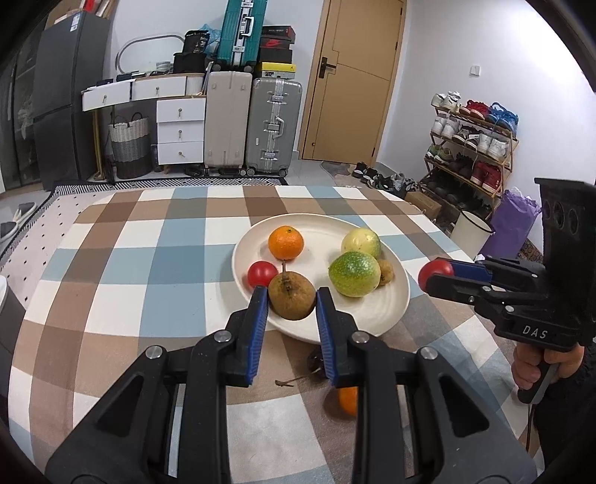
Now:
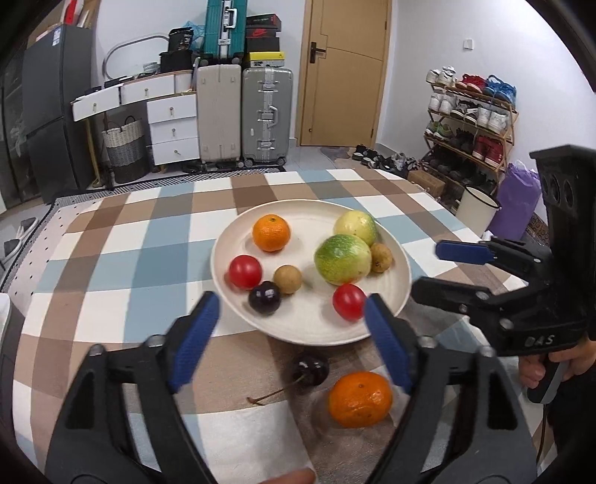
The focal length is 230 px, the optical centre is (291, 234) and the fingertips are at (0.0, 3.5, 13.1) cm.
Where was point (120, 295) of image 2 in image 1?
[135, 290]
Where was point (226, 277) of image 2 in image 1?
[244, 280]
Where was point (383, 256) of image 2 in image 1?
[387, 271]
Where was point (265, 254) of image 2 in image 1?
[278, 261]
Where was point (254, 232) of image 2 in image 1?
[270, 241]
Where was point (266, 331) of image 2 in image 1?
[286, 331]
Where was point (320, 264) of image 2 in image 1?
[334, 276]
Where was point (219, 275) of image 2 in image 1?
[239, 278]
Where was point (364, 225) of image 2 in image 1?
[370, 242]
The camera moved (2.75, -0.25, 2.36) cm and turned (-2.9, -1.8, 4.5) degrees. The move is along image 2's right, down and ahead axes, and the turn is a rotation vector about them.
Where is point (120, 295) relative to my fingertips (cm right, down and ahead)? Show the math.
Same point in image 1: (135, 290)
Lens distortion: too large to triangulate
Depth: about 20.3 cm
Right of the camera: about -19.7 cm
Down from the camera: about 7.1 cm
Offset = (right, down, depth) - fingertips = (-19.7, 7.1, 20.3) - (0.0, 3.5, 13.1) = (-19.7, 3.6, 7.2) cm
Is that point where the fingertips would close? no
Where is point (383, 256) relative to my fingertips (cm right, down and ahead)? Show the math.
Same point in image 1: (387, 271)
Lens distortion: too large to triangulate
Depth: about 24.9 cm
Right of the camera: about 10.6 cm
Down from the camera: about 2.6 cm
Offset = (right, down, depth) - fingertips = (10.6, 2.6, 24.9) - (0.0, 3.5, 13.1) = (10.6, -0.9, 11.8) cm
Is that point where the fingertips would close? no
